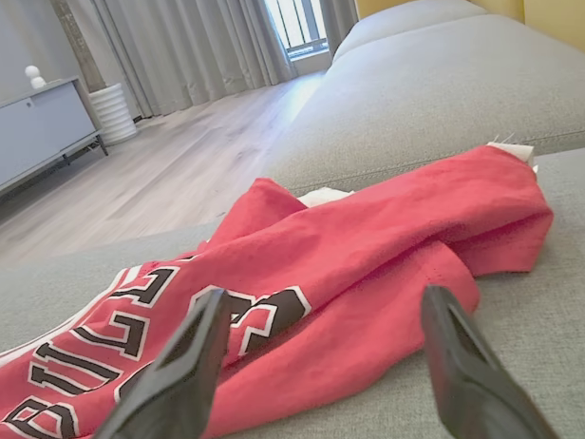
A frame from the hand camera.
What is the distance between the camera and the spot at x=42, y=159? Roughly is fine. 2.6 meters.
Which is farther away in this picture, the spot at x=199, y=43 or the spot at x=23, y=104? The spot at x=199, y=43.
For my depth test, please say which of the spot at x=82, y=416 and the spot at x=103, y=56 is the farther object. The spot at x=103, y=56.
Which one is more in the foreground, the spot at x=461, y=421 or the spot at x=311, y=22? The spot at x=461, y=421.
